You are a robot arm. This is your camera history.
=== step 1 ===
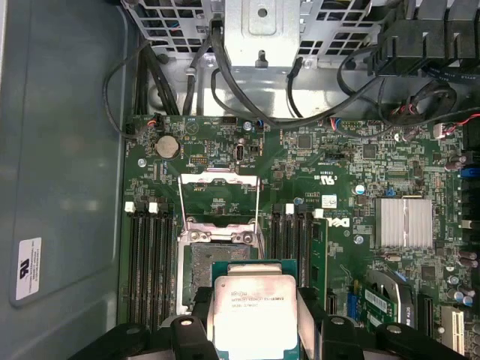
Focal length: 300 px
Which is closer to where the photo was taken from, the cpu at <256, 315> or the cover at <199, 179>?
Depth-wise, of the cpu at <256, 315> and the cover at <199, 179>, the nearer is the cpu.

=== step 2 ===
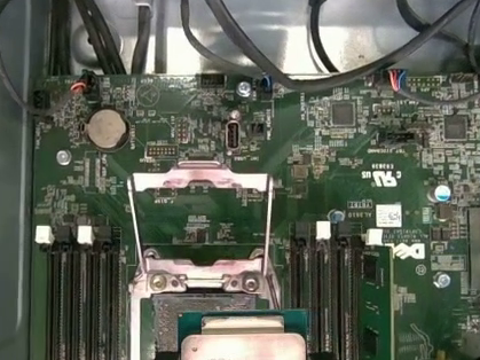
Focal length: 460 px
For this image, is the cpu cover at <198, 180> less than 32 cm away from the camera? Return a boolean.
True

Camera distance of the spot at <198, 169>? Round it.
The camera is separated from the spot at <198, 169> by 23 cm.

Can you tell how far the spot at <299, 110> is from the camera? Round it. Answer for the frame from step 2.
Measured from the camera, the spot at <299, 110> is 24 cm away.

